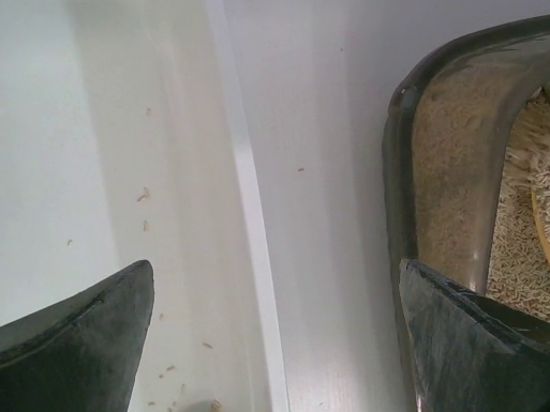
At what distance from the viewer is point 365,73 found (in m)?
0.29

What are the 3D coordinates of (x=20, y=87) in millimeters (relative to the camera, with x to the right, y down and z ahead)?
(-153, -72, 254)

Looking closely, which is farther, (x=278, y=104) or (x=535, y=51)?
(x=278, y=104)

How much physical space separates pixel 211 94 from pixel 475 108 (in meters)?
0.16

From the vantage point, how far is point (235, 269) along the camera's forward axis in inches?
10.60

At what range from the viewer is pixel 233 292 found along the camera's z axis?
0.916ft

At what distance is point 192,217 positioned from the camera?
0.913ft

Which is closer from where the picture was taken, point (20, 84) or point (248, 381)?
point (20, 84)

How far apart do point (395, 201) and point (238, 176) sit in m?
0.11

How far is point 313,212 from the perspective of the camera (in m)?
0.30

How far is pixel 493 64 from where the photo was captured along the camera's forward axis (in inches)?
8.29

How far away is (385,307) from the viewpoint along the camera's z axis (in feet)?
1.03

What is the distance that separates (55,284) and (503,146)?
0.27m

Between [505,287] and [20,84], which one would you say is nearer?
[20,84]

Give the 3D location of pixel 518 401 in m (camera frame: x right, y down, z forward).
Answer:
(0.045, 0.036, 0.074)

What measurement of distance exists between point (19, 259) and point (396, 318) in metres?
0.25

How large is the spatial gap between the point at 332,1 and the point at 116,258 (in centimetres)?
22.5

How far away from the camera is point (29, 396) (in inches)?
3.00

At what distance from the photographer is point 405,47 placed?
0.980 feet

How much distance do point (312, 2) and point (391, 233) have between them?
16.4 centimetres

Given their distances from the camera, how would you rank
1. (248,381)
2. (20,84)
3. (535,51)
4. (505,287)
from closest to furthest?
(535,51)
(20,84)
(248,381)
(505,287)

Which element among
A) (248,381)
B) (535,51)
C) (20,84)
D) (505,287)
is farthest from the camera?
(505,287)

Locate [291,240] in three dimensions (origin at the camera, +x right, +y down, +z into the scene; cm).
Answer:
(1.1, 2.4, 29.5)
